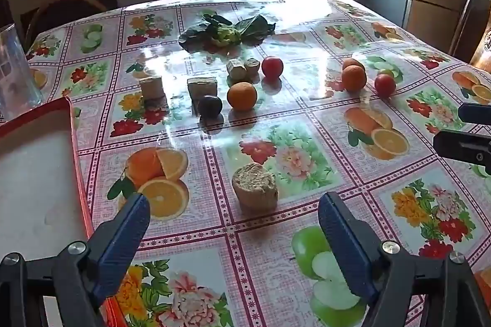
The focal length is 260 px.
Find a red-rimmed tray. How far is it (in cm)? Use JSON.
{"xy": [74, 153], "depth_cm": 21.1}
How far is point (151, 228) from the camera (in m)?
0.188
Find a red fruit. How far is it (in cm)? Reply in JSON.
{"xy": [272, 67], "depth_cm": 33.9}
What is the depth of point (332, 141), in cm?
25.5
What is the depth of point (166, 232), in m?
0.185
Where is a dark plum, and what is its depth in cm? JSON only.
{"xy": [210, 106], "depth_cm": 28.3}
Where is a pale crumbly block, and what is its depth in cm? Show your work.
Pixel: (255, 187)
Endpoints: (236, 196), (275, 180)
Size in pixels = √((275 - 236)² + (196 - 180)²) = 42 px
Physical size ≈ 3.2 cm
Depth = focal length · physical size / size in pixels = 260 · 3.2 / 42 = 19.8 cm
